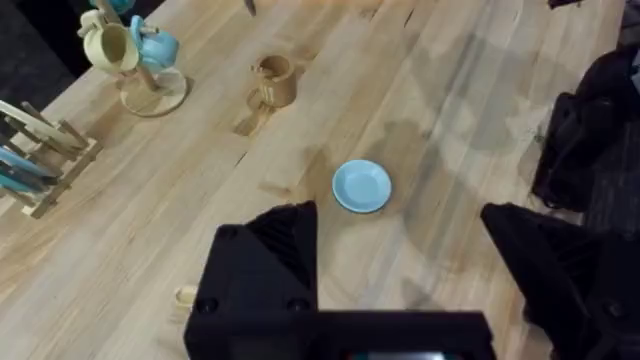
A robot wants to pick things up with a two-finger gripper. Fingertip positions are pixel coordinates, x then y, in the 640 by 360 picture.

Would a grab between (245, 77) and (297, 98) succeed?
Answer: Yes

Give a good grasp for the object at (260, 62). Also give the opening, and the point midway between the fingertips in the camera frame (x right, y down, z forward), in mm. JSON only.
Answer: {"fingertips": [[246, 83], [302, 78]], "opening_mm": 84, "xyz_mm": [-64, -155, 551]}

